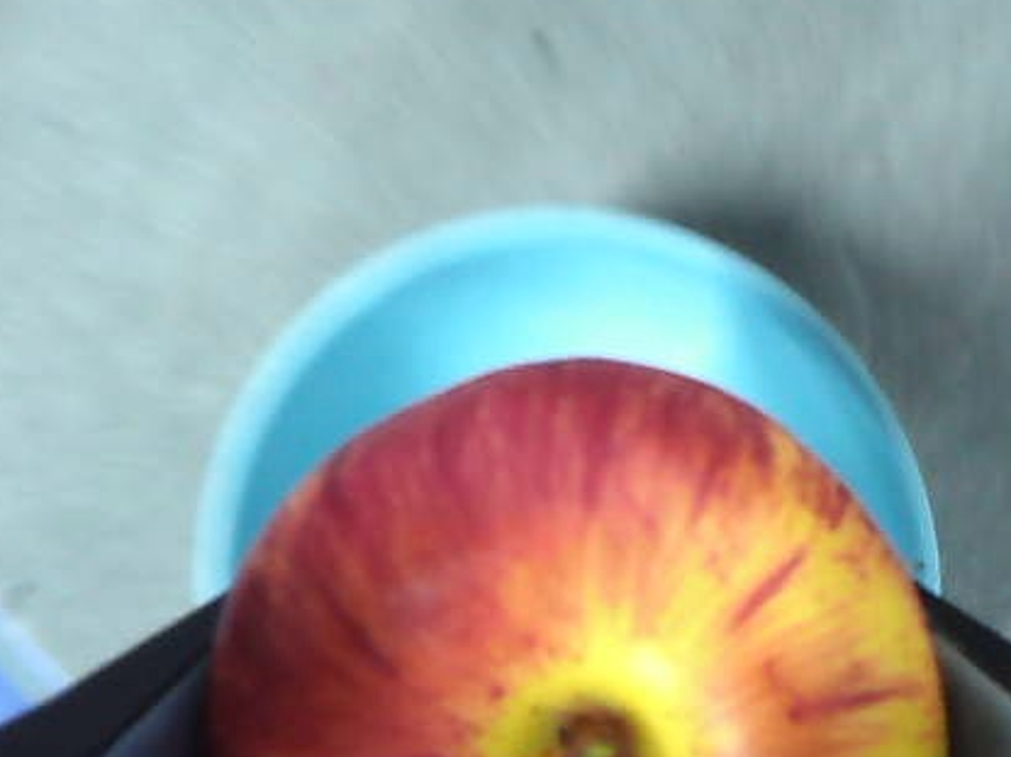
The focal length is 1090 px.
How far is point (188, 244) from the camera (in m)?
0.25
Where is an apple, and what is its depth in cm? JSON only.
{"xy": [576, 631], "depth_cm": 8.9}
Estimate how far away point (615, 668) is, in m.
0.09
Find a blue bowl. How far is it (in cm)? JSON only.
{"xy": [510, 286], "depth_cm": 19.8}
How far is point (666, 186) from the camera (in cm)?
23.2
